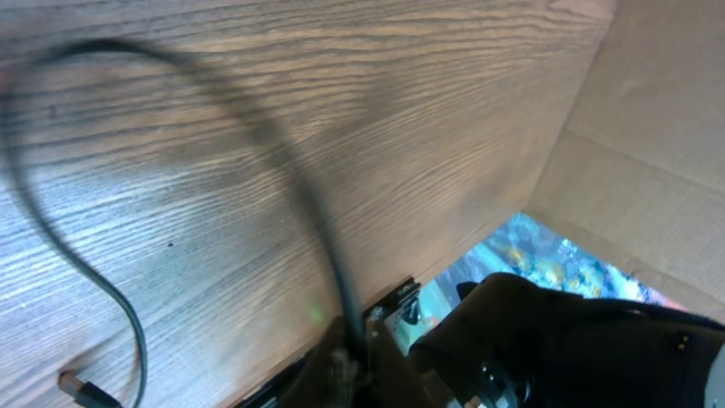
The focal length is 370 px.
The camera sees the surface at column 323, row 313 at a depth of 16.6 inches.
Along the camera's viewing axis, the surface at column 410, row 204 is 16.9 inches out.
The surface at column 278, row 111 appears at a camera distance of 9.3 inches.
The distance from the camera to the surface at column 540, row 274 is 35.1 inches.
The surface at column 220, row 224 is at a depth of 9.9 inches.
From where the picture was taken, the surface at column 451, row 372 is about 6.9 inches away.
